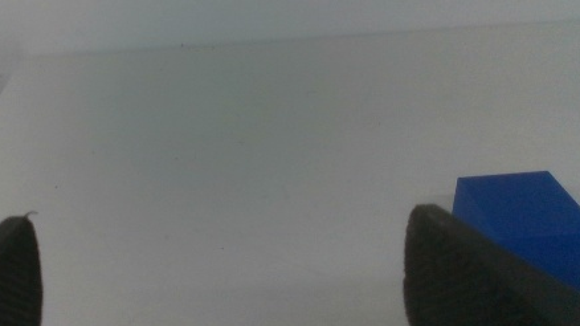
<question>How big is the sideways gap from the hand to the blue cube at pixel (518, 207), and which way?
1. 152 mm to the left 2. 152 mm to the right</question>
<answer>2. 152 mm to the right</answer>
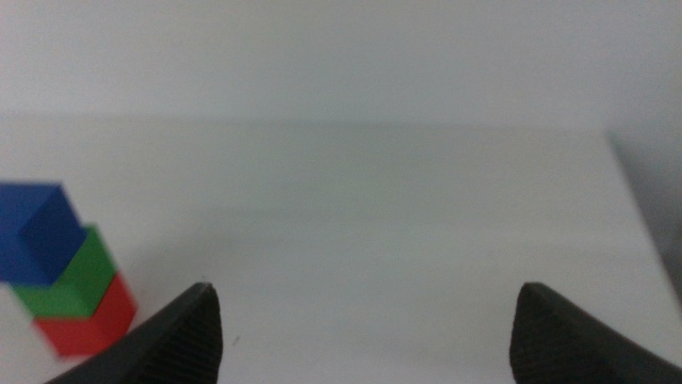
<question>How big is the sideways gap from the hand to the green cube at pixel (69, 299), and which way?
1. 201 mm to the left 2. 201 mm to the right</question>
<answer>1. 201 mm to the left</answer>
